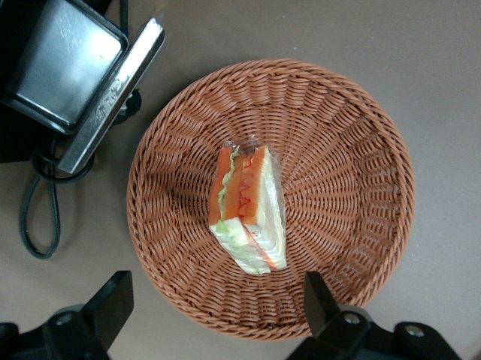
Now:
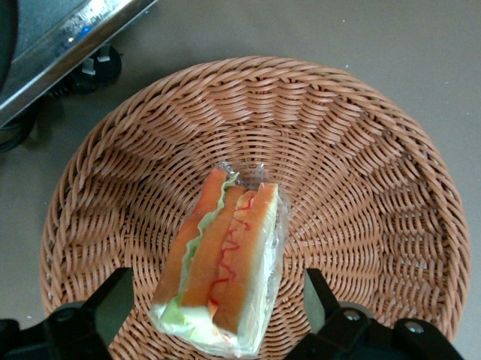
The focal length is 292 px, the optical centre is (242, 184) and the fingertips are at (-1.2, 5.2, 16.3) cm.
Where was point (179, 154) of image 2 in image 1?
[195, 145]
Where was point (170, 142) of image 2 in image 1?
[188, 139]
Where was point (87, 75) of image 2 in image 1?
[122, 110]
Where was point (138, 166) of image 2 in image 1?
[171, 160]
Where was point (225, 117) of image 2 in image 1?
[219, 111]
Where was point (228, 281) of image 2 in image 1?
[246, 204]
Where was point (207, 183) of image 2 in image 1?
[220, 158]
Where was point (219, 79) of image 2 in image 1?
[209, 88]
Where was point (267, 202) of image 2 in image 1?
[261, 158]
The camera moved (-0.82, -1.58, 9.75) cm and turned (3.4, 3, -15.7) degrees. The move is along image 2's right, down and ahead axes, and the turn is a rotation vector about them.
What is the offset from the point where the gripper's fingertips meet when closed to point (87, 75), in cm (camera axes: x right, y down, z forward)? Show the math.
Match in image 1: (122, 110)
Lens distortion: small
With the camera's turn undone = (122, 110) rotated by (-3.4, -3, 15.7) degrees = (129, 95)
Shift in x = 129 - 87 = 42 px
Pixels from centre = 129 - 242 = -113 px
Depth = (focal length * move right - pixels from centre * move ahead) / shift = (292 * (-0.82) - (-113) * 9.75) / 42 = (-239.44 - (-1101.75)) / 42 = 862.31 / 42 = 20.5 cm
Right of the camera = (x - centre x) * depth / focal length = (87 - 242) * 20.5 / 292 = -10.9 cm
Down from the camera = (y - centre y) * depth / focal length = (75 - 184) * 20.5 / 292 = -7.7 cm
Offset = (right, down, depth) - fingertips = (-10.9, -7.7, 20.5) - (-1.2, 5.2, 16.3) = (-9.7, -12.9, 4.2) cm
Between the fingers? no
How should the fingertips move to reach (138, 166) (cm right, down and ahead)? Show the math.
Match in image 1: (171, 160)
Lens distortion: small
With the camera's turn undone = (171, 160) rotated by (-3.4, -3, 15.7) degrees = (162, 156)
Shift in x = 162 - 138 = 24 px
Pixels from centre = 162 - 242 = -80 px
Depth = (focal length * move right - pixels from centre * move ahead) / shift = (292 * (-0.82) - (-80) * 9.75) / 24 = (-239.44 - (-780)) / 24 = 540.56 / 24 = 22.5 cm
Right of the camera = (x - centre x) * depth / focal length = (138 - 242) * 22.5 / 292 = -8.0 cm
Down from the camera = (y - centre y) * depth / focal length = (166 - 184) * 22.5 / 292 = -1.4 cm
Offset = (right, down, depth) - fingertips = (-8.0, -1.4, 22.5) - (-1.2, 5.2, 16.3) = (-6.8, -6.6, 6.2) cm
Between the fingers? no
